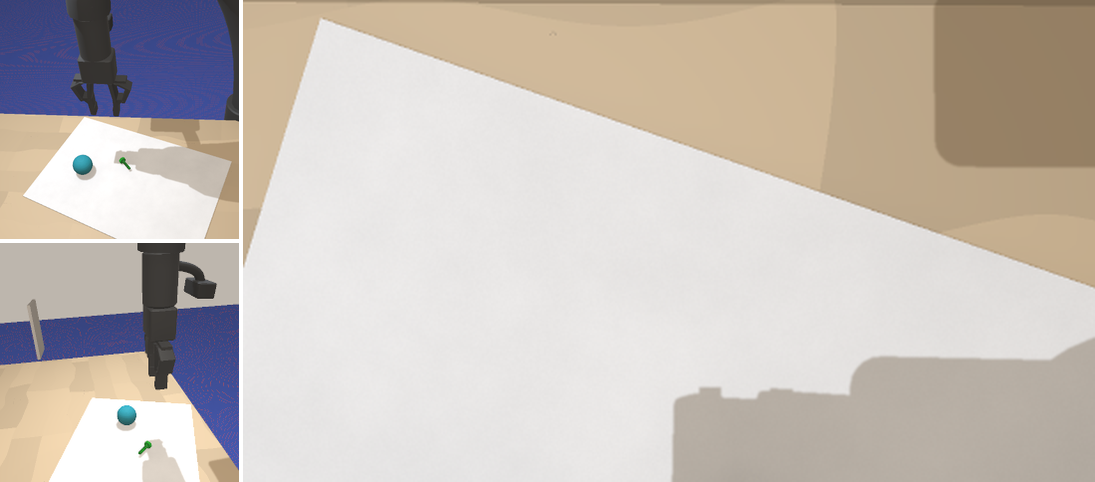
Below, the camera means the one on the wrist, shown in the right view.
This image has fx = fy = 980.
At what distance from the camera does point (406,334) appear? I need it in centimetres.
27.6
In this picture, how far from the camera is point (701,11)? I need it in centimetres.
27.5
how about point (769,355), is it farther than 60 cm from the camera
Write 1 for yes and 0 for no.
0
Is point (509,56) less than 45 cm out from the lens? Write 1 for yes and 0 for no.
1
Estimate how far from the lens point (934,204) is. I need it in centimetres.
27.9
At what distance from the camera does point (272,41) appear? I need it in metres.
0.273
